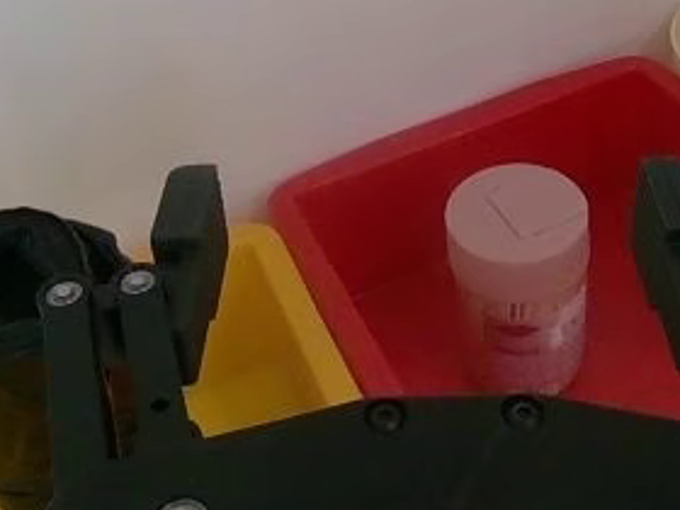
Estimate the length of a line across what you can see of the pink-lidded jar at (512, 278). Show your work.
Real size ≈ 4.7 cm
Endpoints: (455, 278), (588, 278)
Size in pixels = 588 − 455 = 133 px
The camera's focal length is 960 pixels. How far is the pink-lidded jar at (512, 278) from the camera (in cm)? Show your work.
Distance = focal length × real size / size in pixels = 960 × 4.7 / 133 = 33.9 cm
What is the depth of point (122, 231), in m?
0.354
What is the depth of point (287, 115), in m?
0.363
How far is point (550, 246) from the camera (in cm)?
32.4
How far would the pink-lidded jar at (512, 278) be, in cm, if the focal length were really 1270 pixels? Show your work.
Distance = focal length × real size / size in pixels = 1270 × 4.7 / 133 = 44.9 cm
